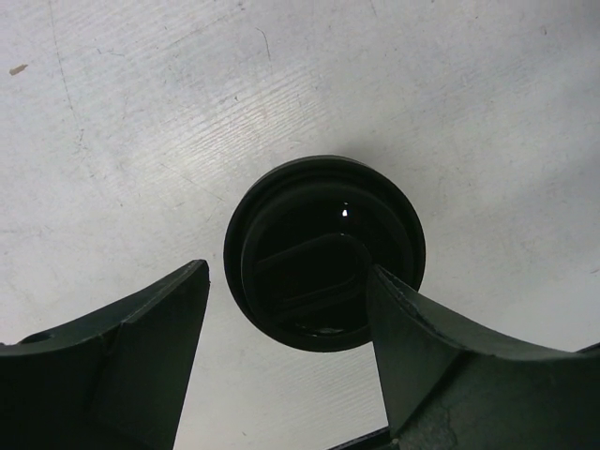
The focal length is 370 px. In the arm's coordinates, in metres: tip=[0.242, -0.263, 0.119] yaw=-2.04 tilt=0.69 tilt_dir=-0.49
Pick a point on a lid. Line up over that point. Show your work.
Lid: pixel (323, 253)
Spot straight below the gripper: (285, 271)
Gap right in the image ≈ 0.016 m
Gap up in the image ≈ 0.007 m
Image right, in the arm's axes = (cos(yaw), sin(yaw)) = (cos(-2.04), sin(-2.04)) = (-0.452, -0.892)
Image up, in the arm's axes = (-sin(yaw), cos(yaw)) = (0.892, -0.452)
Move = gap right * image right + gap up * image up = 0.016 * (-0.452, -0.892) + 0.007 * (0.892, -0.452) = (-0.001, -0.017) m
Target = tip + move = (0.242, -0.263) + (-0.001, -0.017) = (0.241, -0.280) m
Distance to move = sqrt((-0.001)^2 + (-0.017)^2) = 0.017 m
Lined up before moving (within 0.02 m)? 0.017 < 0.02, so yes
